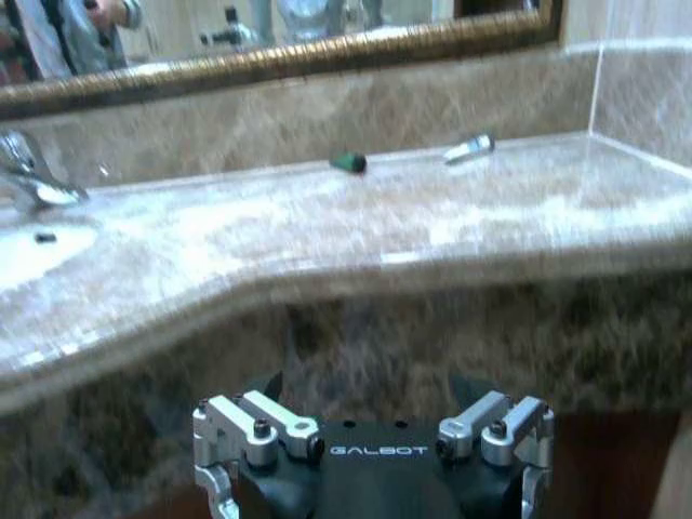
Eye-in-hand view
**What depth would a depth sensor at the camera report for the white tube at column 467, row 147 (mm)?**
650

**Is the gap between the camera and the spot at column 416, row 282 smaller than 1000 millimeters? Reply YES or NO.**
YES

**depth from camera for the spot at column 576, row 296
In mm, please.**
406

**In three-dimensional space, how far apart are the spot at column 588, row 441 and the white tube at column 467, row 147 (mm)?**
401

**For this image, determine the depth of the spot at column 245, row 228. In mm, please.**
540

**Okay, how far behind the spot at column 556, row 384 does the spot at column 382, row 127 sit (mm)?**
231

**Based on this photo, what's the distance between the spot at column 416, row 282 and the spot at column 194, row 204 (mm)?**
438

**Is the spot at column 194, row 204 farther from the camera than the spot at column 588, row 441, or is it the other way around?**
spot at column 194, row 204

